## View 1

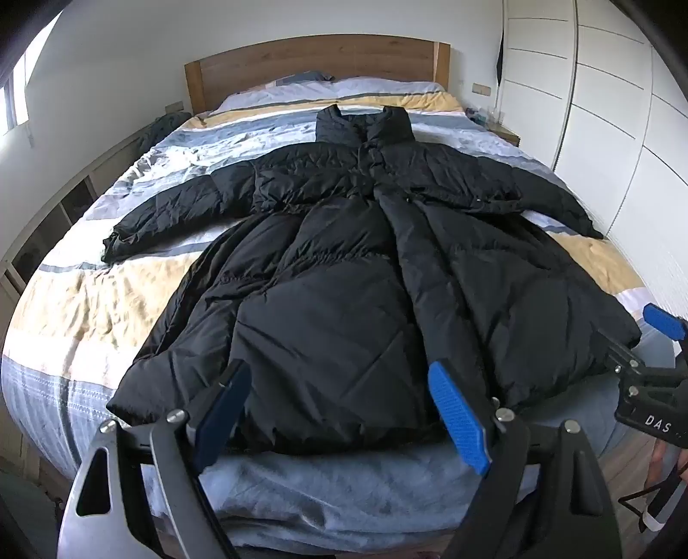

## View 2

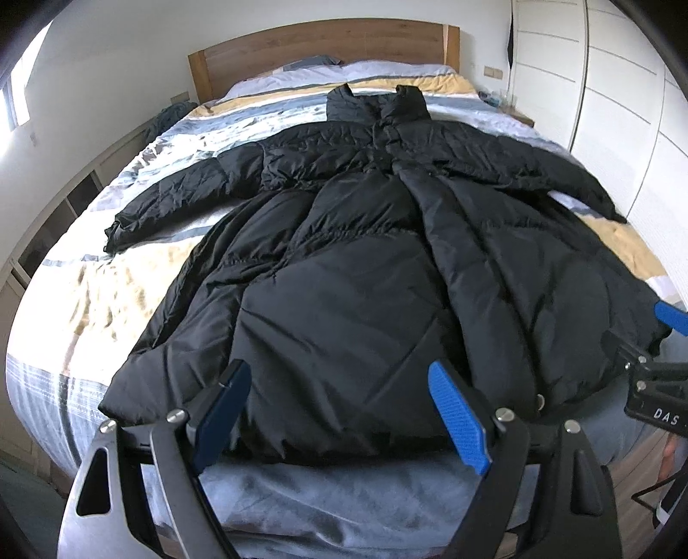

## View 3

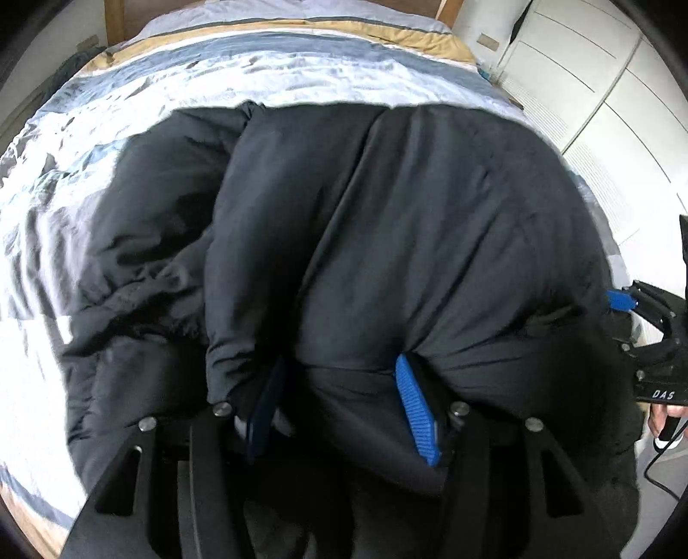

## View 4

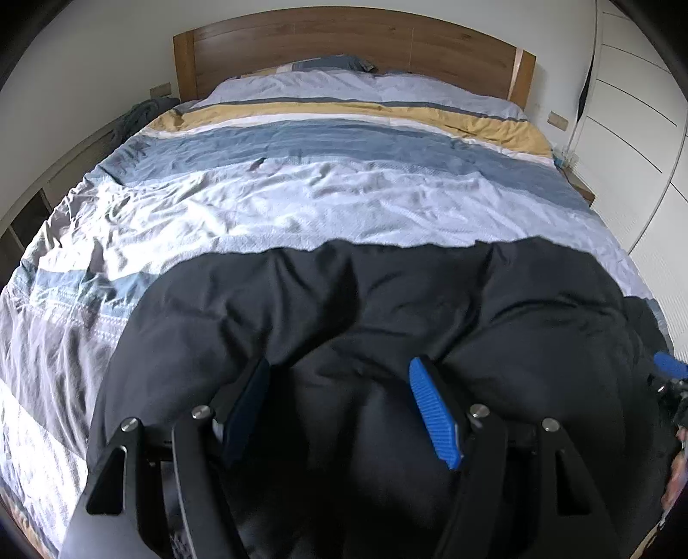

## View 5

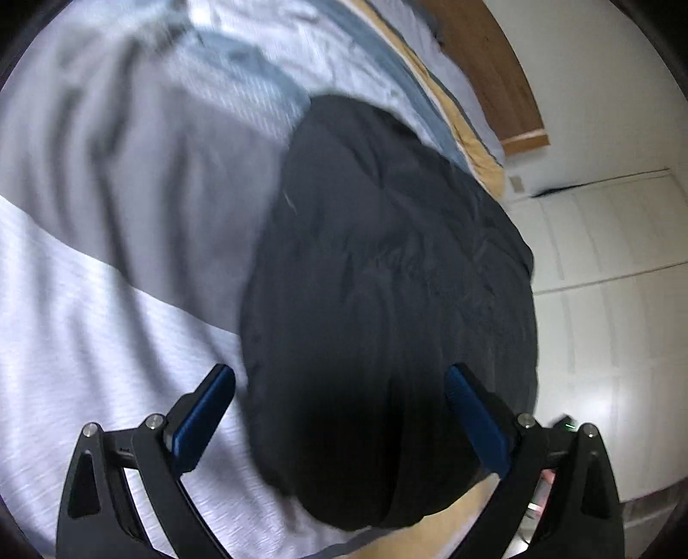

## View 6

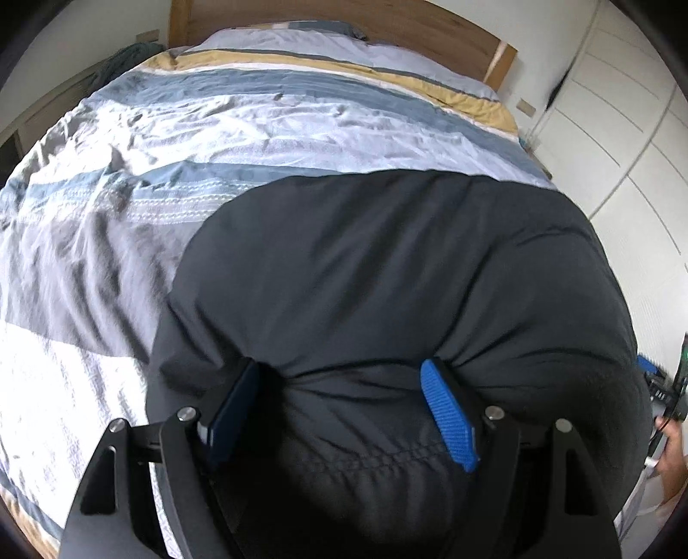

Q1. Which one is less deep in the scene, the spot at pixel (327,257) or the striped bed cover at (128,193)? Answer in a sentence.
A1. In the comparison between the spot at pixel (327,257) and the striped bed cover at (128,193), the closer to the camera is the spot at pixel (327,257).

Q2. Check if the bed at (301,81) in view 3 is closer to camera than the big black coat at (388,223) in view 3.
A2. nope

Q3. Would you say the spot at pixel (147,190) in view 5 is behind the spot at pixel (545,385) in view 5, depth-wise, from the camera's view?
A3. nope

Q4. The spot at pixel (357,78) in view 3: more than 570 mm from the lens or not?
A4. nope

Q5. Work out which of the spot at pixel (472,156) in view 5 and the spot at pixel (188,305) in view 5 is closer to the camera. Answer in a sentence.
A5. Comparing how far the spot at pixel (472,156) in view 5 and the spot at pixel (188,305) in view 5 are from the camera, the nearer is the spot at pixel (188,305) in view 5.

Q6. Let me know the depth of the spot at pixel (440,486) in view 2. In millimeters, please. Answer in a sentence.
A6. The spot at pixel (440,486) in view 2 sits 134 mm from the camera.

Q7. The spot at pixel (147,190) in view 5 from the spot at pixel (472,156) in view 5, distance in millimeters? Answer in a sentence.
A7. The vector from the spot at pixel (147,190) in view 5 to the spot at pixel (472,156) in view 5 has a length of 1278 mm.

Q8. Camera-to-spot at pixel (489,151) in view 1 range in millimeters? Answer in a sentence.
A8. The depth of the spot at pixel (489,151) in view 1 is 752 mm.

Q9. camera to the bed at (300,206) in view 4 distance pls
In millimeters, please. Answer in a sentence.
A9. The camera sees the bed at (300,206) in view 4 at a depth of 395 mm.

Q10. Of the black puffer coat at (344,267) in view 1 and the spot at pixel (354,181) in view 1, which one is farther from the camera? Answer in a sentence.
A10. Checking the spot at pixel (354,181) in view 1 against the black puffer coat at (344,267) in view 1, the farther from the camera turns out to be the spot at pixel (354,181) in view 1.

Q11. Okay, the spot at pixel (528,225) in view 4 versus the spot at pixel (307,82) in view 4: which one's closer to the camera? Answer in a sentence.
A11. Of the spot at pixel (528,225) in view 4 and the spot at pixel (307,82) in view 4, the shallower in depth is the spot at pixel (528,225) in view 4.

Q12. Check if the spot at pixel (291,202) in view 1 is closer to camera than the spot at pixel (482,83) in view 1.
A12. yep

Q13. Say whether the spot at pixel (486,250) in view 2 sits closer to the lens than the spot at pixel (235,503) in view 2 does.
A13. nope

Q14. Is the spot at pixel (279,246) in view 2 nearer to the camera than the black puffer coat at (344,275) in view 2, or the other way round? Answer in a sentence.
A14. Comparing how far the black puffer coat at (344,275) in view 2 and the spot at pixel (279,246) in view 2 are from the camera, the nearer is the black puffer coat at (344,275) in view 2.

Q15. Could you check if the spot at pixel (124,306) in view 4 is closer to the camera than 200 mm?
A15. nope

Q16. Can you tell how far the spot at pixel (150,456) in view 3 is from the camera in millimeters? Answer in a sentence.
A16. Along the camera's viewing axis, the spot at pixel (150,456) in view 3 is 47 mm out.

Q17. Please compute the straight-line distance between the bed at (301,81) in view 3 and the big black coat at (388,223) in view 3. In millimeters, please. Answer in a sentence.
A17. The Euclidean distance from the bed at (301,81) in view 3 to the big black coat at (388,223) in view 3 measures 430 mm.

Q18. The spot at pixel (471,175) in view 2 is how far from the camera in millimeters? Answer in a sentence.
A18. Relative to the camera, the spot at pixel (471,175) in view 2 sits at a depth of 296 mm.

